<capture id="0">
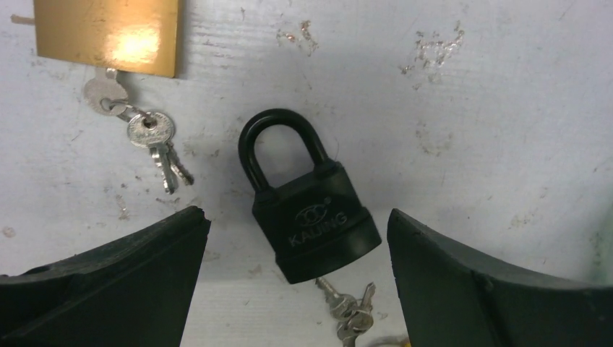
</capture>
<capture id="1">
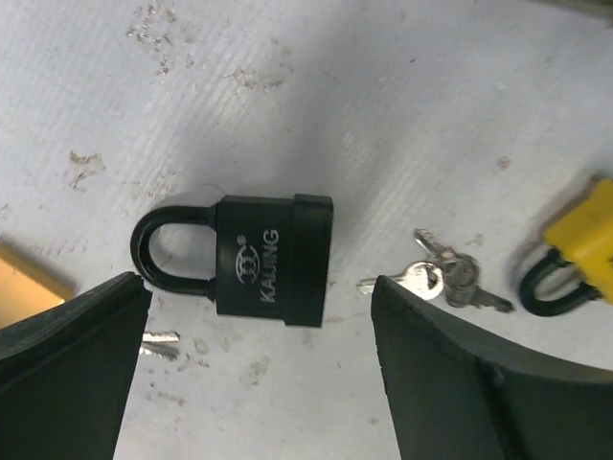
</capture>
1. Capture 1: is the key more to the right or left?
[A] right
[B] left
[A]
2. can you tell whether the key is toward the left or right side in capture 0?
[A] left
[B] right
[A]
